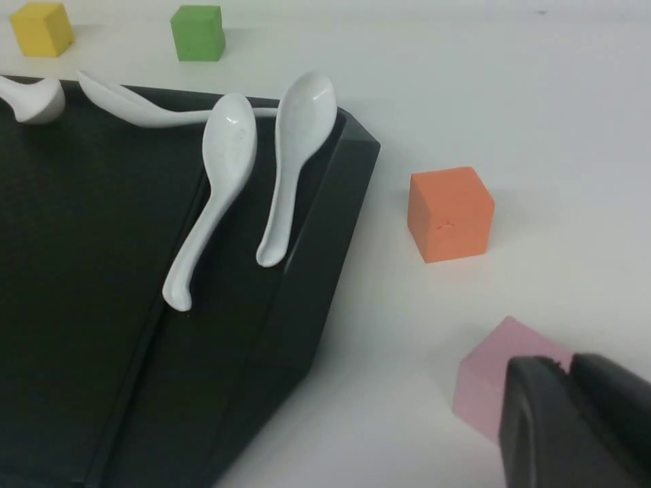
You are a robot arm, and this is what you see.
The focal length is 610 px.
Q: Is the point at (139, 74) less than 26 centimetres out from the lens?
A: No.
